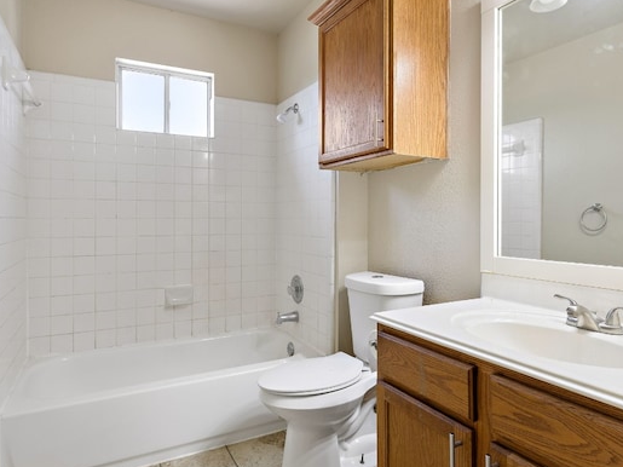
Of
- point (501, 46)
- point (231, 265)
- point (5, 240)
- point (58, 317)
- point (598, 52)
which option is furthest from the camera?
point (231, 265)

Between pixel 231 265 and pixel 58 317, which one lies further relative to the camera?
pixel 231 265

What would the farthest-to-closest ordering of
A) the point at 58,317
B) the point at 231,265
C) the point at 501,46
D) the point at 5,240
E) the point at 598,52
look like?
the point at 231,265
the point at 58,317
the point at 5,240
the point at 501,46
the point at 598,52

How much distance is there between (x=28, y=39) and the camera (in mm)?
2350

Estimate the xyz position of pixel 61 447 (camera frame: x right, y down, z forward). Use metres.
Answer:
(-1.11, 0.95, 1.78)

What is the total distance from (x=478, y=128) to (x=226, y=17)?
6.72ft

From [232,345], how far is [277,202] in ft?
3.61

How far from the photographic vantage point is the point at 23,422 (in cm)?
173

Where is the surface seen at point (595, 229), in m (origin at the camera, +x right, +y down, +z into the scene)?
(0.92, -0.01, 1.23)

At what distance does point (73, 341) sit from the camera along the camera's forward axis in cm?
248

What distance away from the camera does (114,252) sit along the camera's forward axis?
102 inches

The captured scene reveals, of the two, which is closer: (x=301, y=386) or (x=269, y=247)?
(x=301, y=386)

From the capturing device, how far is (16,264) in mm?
2096

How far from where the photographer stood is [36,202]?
93.9 inches

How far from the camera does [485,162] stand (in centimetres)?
152

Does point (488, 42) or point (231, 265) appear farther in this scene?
point (231, 265)

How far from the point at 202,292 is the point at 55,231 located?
98 cm

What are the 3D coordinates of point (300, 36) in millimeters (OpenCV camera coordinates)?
(-71, -1343, 2648)

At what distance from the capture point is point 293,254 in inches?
108

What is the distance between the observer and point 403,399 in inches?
47.0

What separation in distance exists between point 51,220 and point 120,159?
1.80 ft

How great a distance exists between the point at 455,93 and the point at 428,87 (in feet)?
0.40

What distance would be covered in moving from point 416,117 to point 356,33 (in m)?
0.50
